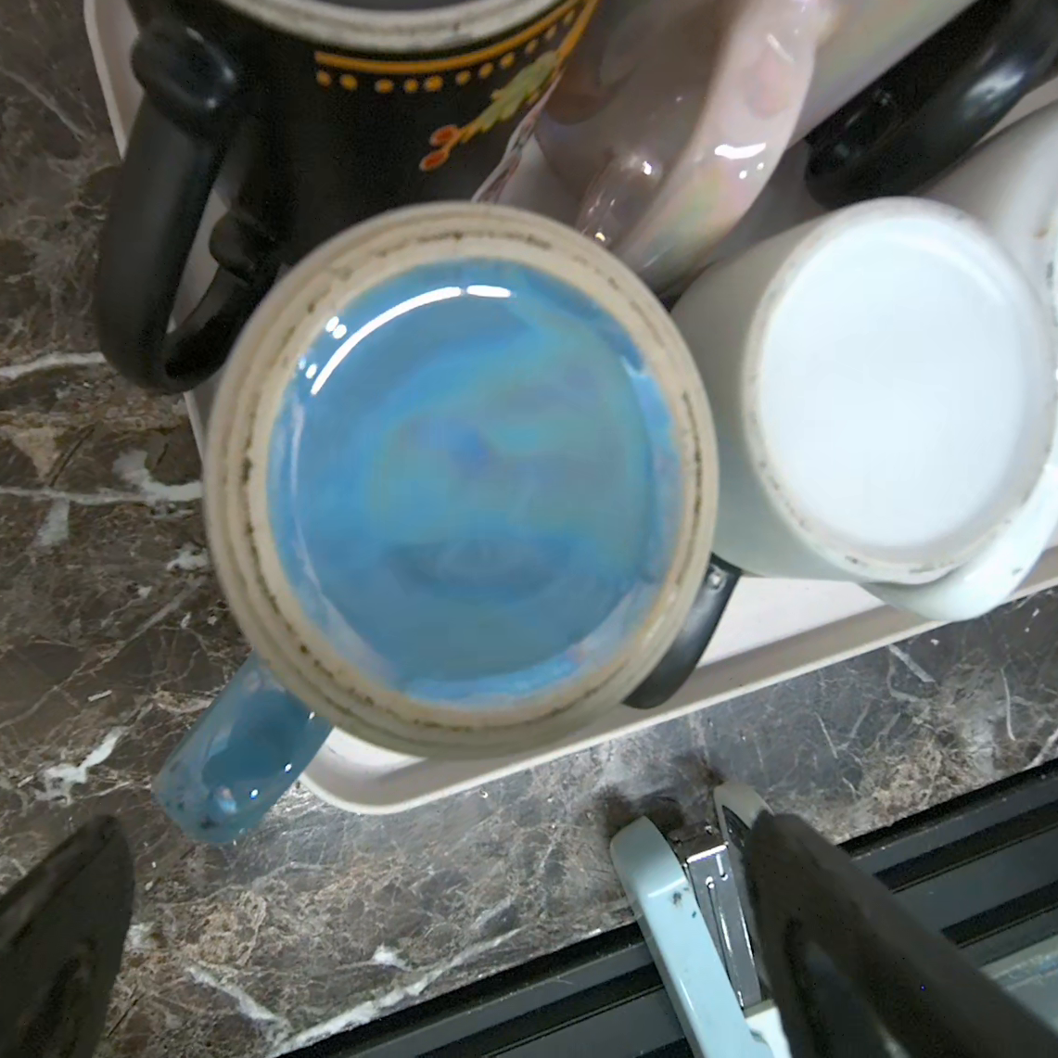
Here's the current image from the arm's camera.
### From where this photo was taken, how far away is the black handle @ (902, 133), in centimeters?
It's 16.0 centimeters away.

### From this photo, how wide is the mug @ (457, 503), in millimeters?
Something like 78 millimeters.

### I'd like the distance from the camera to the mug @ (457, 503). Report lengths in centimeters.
It's roughly 9.7 centimeters from the lens.

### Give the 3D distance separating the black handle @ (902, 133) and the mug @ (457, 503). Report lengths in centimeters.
Around 16.0 centimeters, point to point.

